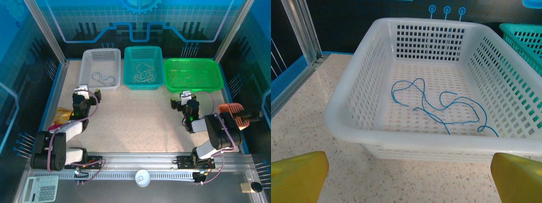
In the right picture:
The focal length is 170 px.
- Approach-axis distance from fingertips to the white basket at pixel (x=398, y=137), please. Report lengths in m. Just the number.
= 0.045
